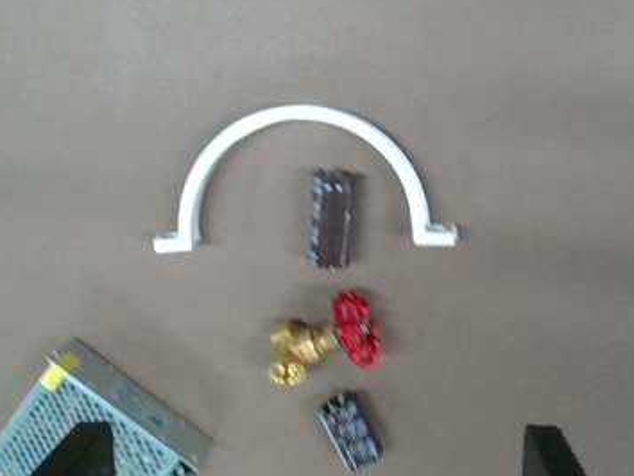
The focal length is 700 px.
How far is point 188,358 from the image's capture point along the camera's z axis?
0.515 metres

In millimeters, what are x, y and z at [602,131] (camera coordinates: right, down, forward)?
(184, -69, 433)

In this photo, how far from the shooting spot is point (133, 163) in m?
0.484

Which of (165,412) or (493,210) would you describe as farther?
(165,412)

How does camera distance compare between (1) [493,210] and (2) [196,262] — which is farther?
(2) [196,262]

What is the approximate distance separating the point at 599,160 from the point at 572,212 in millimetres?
38

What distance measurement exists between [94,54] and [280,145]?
139 mm

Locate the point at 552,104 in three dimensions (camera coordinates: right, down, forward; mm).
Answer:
(151, -86, 434)

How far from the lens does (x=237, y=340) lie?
19.93 inches

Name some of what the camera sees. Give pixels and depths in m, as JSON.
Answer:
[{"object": "black component", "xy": [351, 430], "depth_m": 0.482}]

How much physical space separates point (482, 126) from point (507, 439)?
225 mm

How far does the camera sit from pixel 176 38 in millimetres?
458

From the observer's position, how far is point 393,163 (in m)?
0.437

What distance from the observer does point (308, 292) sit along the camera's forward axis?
1.606 ft

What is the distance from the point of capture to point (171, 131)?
47.4 cm

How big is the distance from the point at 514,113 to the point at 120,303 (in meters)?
0.306

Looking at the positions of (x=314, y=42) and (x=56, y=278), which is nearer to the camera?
(x=314, y=42)

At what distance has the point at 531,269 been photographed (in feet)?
1.517
